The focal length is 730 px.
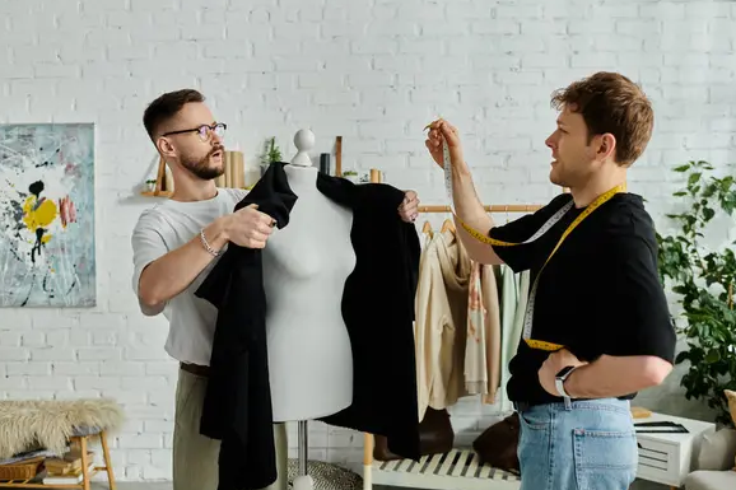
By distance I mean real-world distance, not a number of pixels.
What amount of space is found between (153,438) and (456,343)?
1953mm

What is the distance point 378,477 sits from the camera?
3501 mm

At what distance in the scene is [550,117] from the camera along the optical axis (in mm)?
4019

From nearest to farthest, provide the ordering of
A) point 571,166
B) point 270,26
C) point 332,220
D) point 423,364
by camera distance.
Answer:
point 571,166, point 332,220, point 423,364, point 270,26

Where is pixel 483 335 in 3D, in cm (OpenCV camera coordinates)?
(55, 43, 344)

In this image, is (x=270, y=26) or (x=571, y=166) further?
(x=270, y=26)

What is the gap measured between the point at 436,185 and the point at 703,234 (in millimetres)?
1484

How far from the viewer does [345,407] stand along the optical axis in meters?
2.11

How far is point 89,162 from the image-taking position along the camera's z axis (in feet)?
13.9

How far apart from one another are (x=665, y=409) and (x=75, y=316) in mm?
3420

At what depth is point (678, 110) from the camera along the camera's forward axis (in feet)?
13.1

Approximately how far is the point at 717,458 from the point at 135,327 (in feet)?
10.3

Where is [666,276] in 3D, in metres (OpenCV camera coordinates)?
(1.66, 0.18, 4.03)

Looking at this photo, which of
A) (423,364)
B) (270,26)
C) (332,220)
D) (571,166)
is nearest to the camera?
(571,166)

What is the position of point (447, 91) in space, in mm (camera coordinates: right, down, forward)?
(445, -861, 4057)

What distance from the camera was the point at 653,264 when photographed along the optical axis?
1.60 metres

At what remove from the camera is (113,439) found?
4.30 m

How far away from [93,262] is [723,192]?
3521mm

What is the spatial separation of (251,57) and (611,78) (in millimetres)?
2850

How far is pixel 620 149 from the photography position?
1689mm

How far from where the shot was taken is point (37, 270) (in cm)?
430

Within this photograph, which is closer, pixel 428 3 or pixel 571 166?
pixel 571 166

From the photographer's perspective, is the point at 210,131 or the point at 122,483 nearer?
the point at 210,131
